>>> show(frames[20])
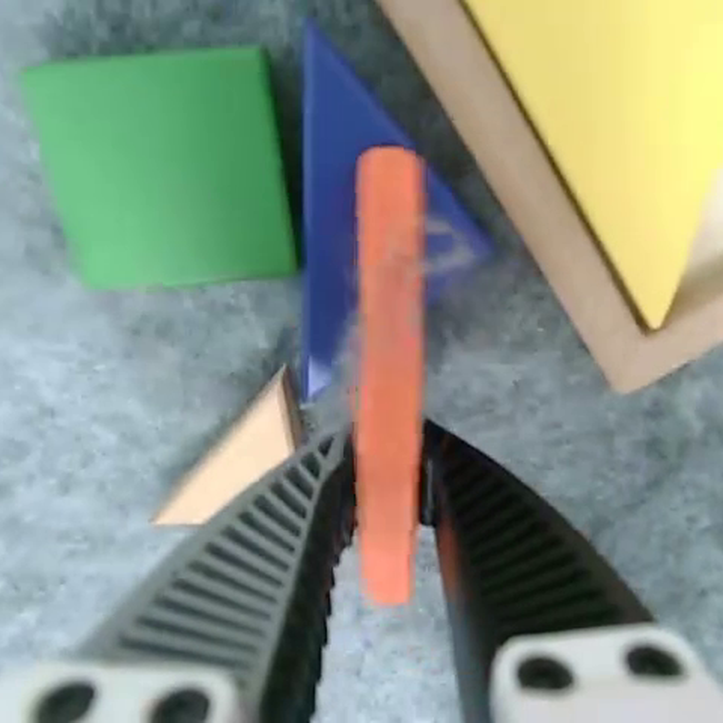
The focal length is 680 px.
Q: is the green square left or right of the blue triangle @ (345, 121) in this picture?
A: Left
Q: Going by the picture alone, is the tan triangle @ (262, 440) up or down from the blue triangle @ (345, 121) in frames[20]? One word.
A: Down
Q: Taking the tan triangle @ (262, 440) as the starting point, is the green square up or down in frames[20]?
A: Up
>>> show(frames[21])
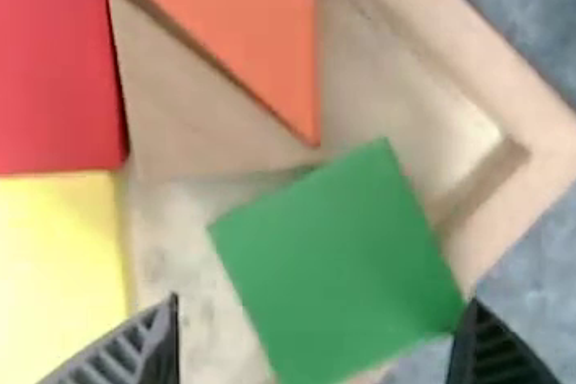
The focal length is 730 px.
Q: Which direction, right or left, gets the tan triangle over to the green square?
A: Right
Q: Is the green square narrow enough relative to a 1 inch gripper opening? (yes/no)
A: No
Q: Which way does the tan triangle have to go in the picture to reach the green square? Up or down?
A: Down
